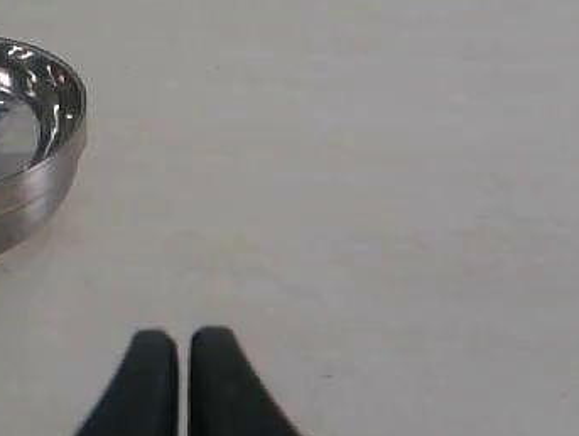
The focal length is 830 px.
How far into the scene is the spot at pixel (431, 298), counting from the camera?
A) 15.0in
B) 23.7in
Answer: A
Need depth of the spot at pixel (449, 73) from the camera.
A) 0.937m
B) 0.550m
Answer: B
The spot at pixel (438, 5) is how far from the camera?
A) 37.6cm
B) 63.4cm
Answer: B
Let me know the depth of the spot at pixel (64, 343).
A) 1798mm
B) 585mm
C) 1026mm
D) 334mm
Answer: D
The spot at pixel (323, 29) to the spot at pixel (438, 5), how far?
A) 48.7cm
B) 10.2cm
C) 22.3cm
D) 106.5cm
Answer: B
